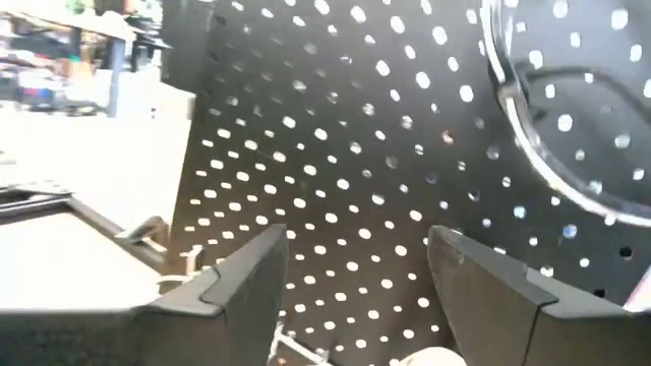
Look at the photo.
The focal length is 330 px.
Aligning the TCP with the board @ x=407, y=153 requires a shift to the right.
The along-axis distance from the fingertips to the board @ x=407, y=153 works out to 9.5 centimeters.
